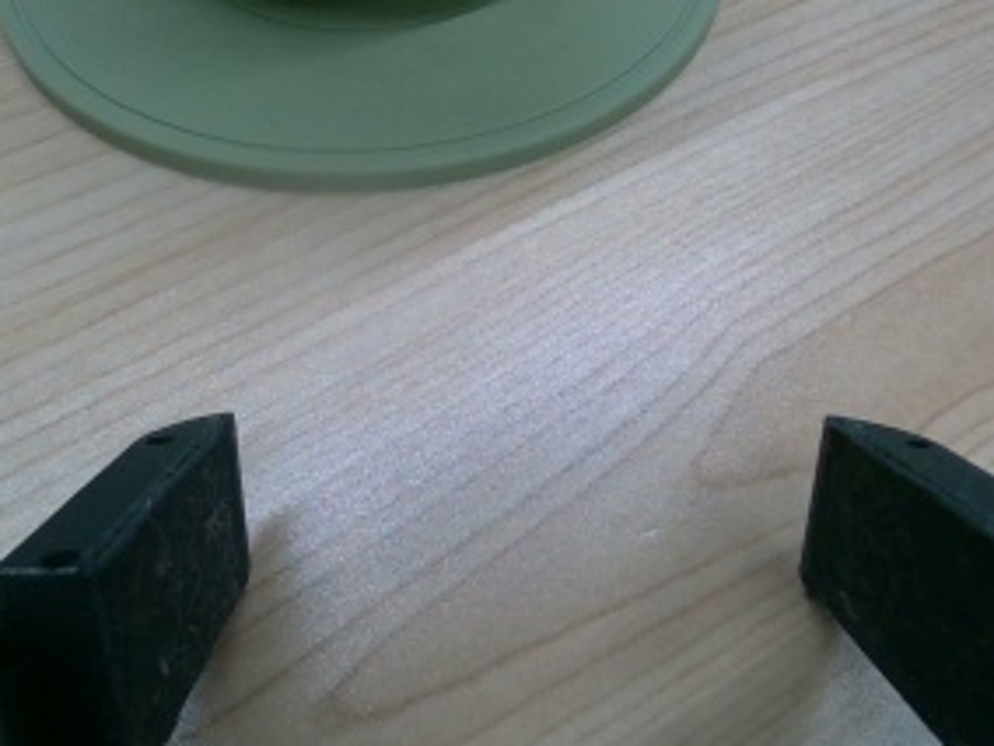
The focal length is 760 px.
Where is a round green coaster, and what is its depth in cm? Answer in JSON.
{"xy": [313, 96], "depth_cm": 14.0}
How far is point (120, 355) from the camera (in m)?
0.118
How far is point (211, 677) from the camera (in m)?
0.095
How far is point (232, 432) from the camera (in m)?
0.086
